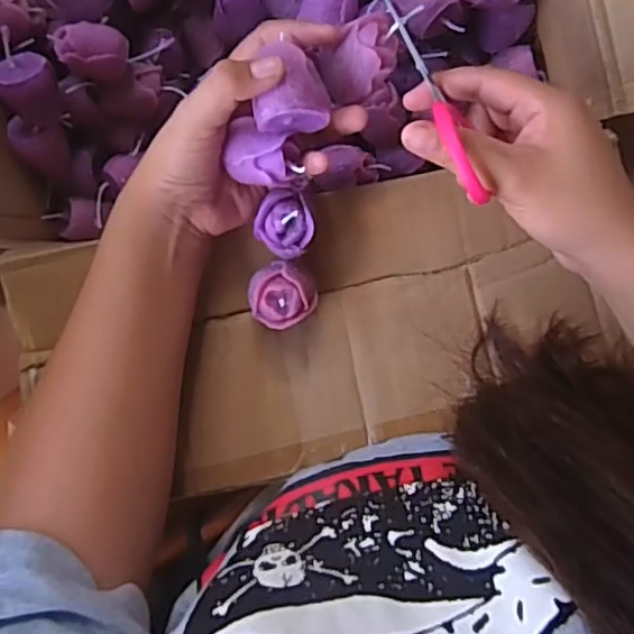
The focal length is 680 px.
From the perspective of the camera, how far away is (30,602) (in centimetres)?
30.0

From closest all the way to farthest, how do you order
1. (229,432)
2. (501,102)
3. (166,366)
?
(501,102), (166,366), (229,432)

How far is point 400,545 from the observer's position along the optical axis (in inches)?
11.73

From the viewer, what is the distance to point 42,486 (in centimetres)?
32.7

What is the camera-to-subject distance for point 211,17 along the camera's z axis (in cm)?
45.1

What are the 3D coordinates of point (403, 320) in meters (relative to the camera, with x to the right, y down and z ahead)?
(0.050, -0.001, 0.395)

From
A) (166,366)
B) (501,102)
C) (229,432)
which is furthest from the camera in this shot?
(229,432)

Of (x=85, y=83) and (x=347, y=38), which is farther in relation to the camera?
(x=85, y=83)

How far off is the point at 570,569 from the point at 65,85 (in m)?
0.403

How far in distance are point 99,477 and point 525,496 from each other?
0.192 metres

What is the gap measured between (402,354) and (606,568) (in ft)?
0.588

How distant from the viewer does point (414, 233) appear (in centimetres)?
39.4

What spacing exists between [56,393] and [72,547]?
2.70 inches

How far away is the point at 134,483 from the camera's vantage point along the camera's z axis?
34.6 centimetres

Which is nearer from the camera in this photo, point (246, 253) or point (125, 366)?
point (125, 366)

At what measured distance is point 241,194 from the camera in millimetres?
372

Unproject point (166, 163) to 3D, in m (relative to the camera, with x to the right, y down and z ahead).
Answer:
(-0.076, -0.079, 0.335)

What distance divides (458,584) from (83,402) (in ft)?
0.608

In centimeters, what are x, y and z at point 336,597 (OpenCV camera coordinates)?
(0.7, 10.2, 27.5)

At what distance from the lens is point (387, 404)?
39.6 cm

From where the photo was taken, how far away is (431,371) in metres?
0.390

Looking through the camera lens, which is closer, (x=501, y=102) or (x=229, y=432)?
(x=501, y=102)

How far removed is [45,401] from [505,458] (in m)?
0.213
